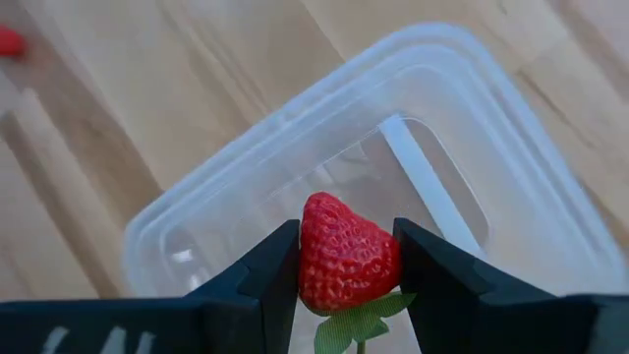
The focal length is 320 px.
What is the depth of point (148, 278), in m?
0.195
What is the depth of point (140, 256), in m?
0.195
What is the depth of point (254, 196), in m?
0.176
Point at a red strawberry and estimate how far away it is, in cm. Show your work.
Position in the image: (350, 262)
Edge pixels: (301, 251), (399, 251)
Size in pixels = 399 - 301 = 98 px
Real size ≈ 2.8 cm
Depth = focal length × real size / size in pixels = 320 × 2.8 / 98 = 9.1 cm
